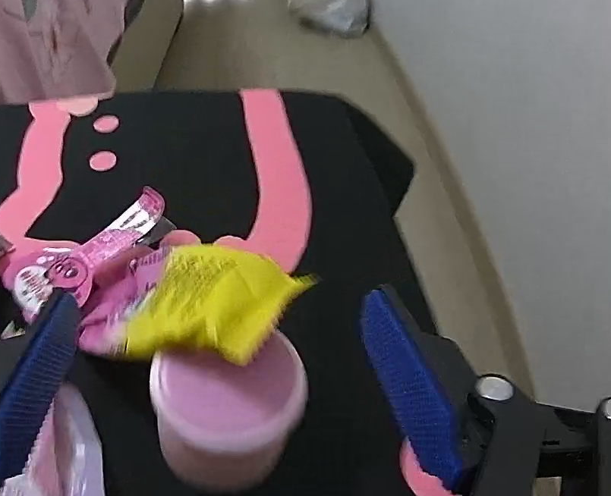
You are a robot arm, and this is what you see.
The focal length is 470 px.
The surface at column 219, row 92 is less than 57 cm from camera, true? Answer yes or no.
yes
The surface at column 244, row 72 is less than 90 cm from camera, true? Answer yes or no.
no
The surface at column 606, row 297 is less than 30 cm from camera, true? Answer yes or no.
no
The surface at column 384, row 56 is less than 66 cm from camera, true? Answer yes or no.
no
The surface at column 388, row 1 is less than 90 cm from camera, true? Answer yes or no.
no
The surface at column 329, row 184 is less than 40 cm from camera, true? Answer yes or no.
yes
